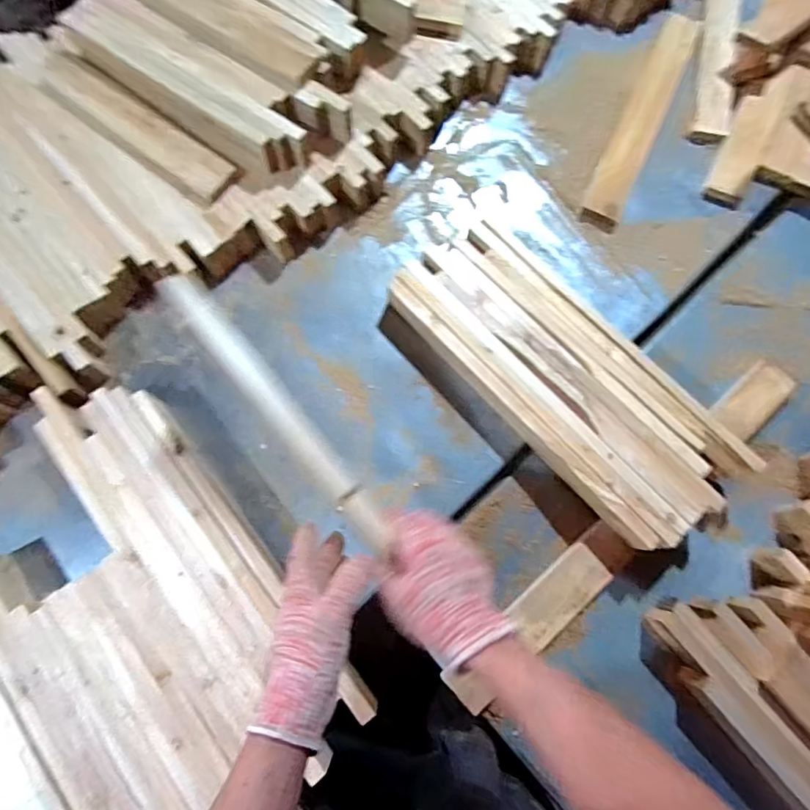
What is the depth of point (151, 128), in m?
0.73
